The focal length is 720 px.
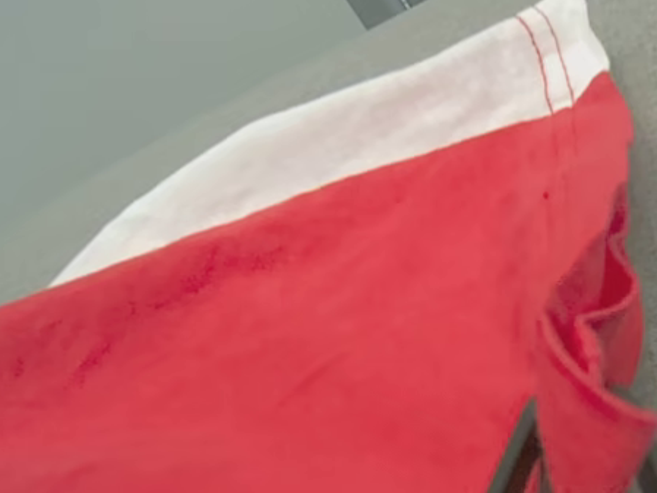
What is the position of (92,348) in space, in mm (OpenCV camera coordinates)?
(-55, 26, 198)

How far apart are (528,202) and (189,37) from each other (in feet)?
1.820

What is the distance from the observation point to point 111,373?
0.190 m

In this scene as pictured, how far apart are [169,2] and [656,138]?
0.548 meters

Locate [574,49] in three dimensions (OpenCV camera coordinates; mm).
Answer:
(58, -48, 172)

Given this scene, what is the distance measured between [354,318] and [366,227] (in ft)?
0.085

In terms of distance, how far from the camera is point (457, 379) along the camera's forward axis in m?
0.126

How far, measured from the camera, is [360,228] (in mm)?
173

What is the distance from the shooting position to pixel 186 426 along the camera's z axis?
0.532 feet

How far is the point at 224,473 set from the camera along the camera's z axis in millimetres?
146

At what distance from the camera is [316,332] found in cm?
15.8

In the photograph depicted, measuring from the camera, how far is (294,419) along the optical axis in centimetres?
14.6

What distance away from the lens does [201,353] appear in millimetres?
175

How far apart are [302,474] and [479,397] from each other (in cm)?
3.7

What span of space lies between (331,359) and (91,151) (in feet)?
2.104

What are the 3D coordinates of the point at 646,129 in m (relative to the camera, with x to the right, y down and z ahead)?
(0.070, -0.028, 0.157)

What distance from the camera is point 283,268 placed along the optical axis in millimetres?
179
